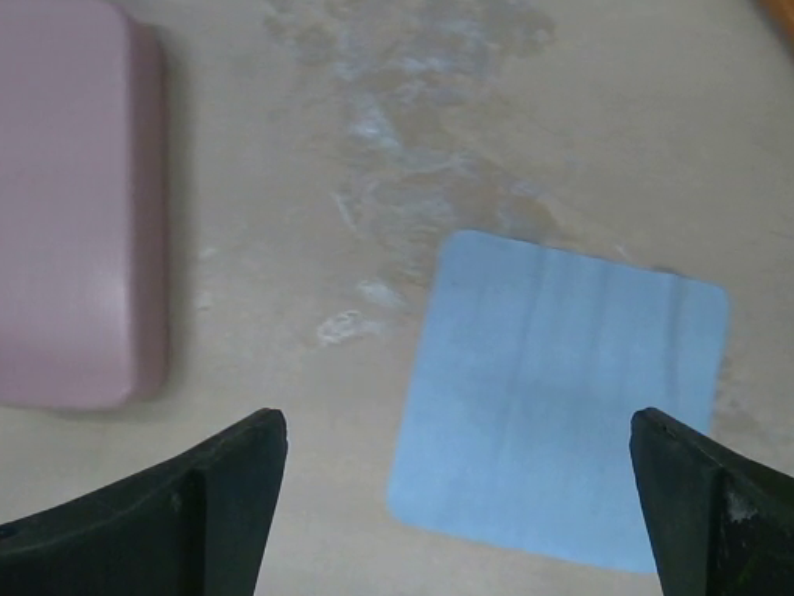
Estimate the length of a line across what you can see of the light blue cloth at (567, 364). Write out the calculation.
Actual size ≈ 13.5 cm
Endpoints: (527, 550), (591, 258)
Apparent size = √((591 − 527)² + (550 − 258)²) = 299 px
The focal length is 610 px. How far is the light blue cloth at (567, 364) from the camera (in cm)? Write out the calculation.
Distance from the camera = focal length × actual size / apparent size = 610 × 13.5 / 299 = 27.5 cm
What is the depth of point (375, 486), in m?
0.277
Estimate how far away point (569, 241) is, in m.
0.270
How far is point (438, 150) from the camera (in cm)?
26.7
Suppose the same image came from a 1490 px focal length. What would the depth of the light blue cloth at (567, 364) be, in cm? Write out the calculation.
Distance from the camera = focal length × actual size / apparent size = 1490 × 13.5 / 299 = 67.3 cm
